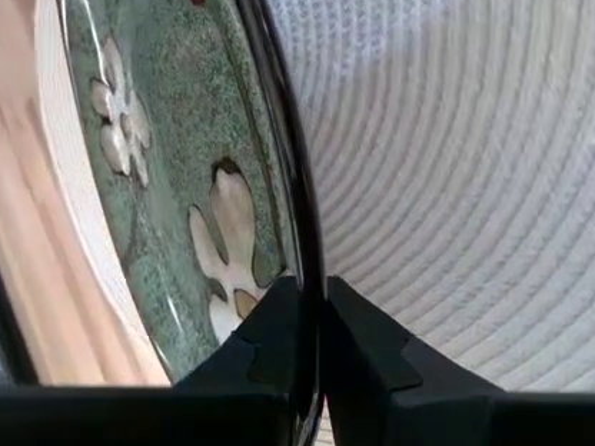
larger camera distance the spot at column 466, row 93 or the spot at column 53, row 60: the spot at column 53, row 60
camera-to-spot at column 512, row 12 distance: 5.0 inches
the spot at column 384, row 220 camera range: 6.2 inches
